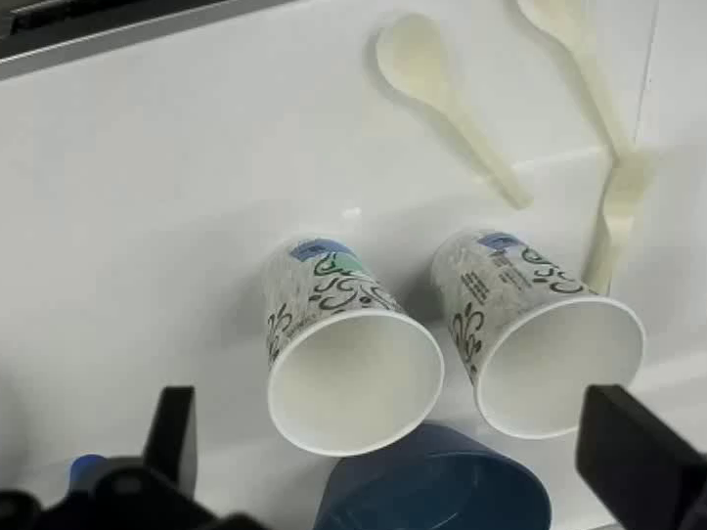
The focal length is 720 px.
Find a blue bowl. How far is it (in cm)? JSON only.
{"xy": [432, 504], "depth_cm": 57.1}
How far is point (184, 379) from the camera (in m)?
0.48
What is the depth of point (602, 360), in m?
0.38
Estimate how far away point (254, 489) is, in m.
0.54
